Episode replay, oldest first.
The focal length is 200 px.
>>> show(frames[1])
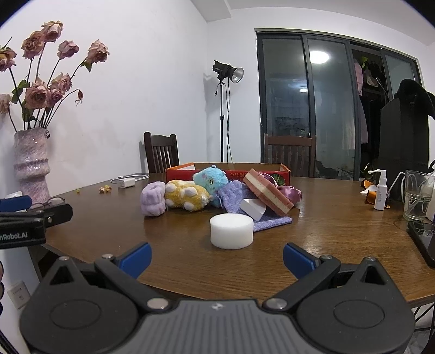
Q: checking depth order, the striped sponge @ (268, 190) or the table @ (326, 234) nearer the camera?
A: the table
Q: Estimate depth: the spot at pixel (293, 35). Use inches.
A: ~67.6 inches
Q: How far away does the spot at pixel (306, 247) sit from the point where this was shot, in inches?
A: ~9.8 inches
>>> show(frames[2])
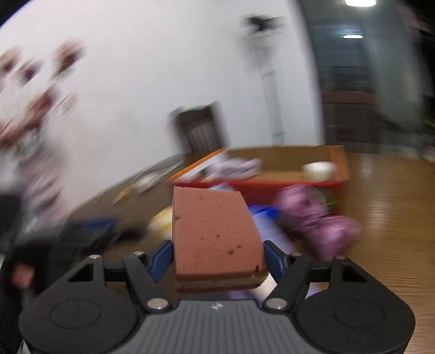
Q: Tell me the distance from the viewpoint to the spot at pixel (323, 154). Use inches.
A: ~17.4 inches
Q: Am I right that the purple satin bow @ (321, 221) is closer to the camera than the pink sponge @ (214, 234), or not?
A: no
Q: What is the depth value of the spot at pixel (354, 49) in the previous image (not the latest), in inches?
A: ~61.0 inches
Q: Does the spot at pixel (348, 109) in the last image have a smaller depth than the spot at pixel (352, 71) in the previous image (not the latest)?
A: yes
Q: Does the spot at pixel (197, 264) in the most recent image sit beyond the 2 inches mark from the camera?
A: yes
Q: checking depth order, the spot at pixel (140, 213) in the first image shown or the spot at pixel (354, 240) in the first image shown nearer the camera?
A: the spot at pixel (354, 240) in the first image shown
